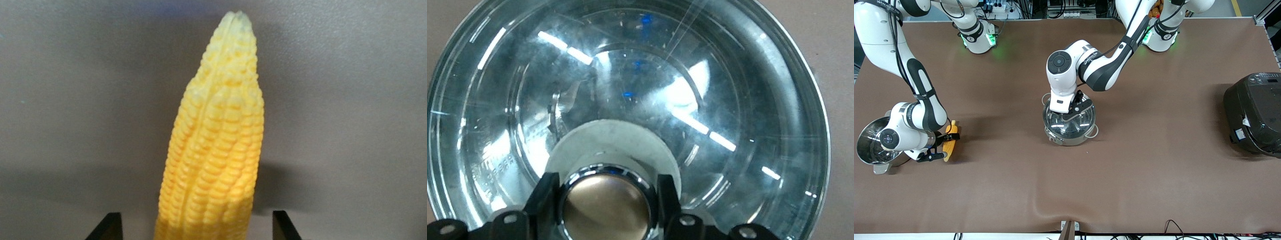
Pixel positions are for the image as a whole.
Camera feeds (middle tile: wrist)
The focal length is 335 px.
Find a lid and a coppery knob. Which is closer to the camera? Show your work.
Lid: pixel (634, 66), depth ≈ 29.3 cm
Coppery knob: pixel (607, 212), depth ≈ 13.9 cm
Compare the depths: 13.9 < 29.3
Closer to the camera: coppery knob
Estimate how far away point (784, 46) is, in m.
0.189
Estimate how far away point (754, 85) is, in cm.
22.6
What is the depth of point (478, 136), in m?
0.223
